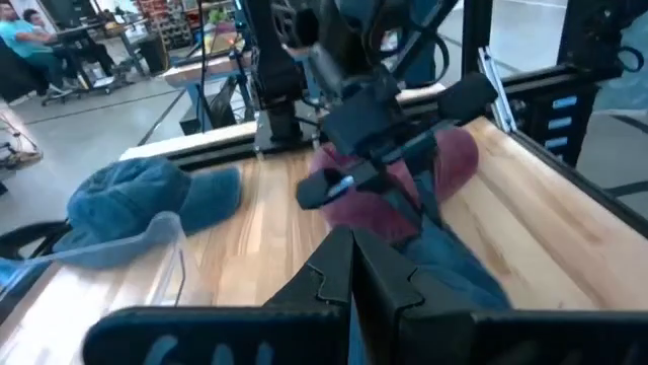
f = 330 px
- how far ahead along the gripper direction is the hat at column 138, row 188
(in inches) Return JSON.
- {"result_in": 13}
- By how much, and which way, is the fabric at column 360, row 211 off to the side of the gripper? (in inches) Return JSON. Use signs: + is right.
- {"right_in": 1}
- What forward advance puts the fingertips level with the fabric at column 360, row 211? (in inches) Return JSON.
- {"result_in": 9}
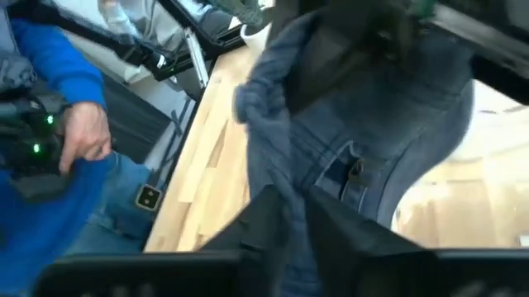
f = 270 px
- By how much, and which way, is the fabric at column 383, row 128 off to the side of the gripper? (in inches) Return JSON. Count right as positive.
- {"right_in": 2}
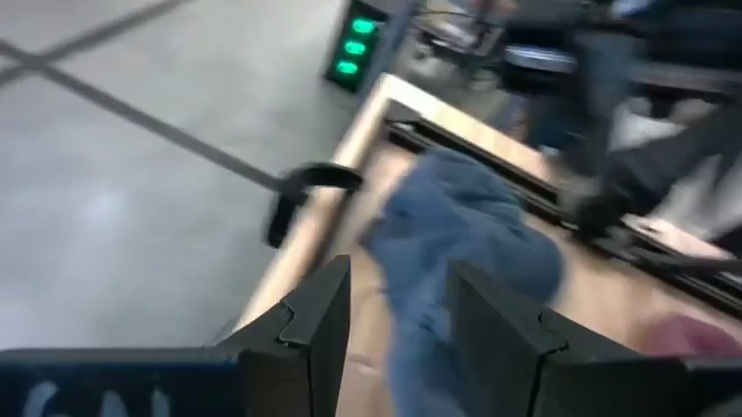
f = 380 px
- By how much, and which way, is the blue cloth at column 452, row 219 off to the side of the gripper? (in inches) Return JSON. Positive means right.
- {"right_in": 3}
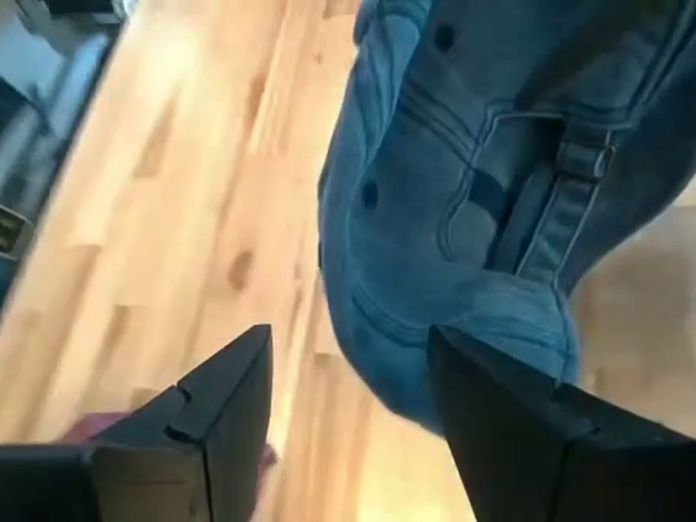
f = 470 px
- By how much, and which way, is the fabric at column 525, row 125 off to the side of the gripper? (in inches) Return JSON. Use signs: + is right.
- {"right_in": 3}
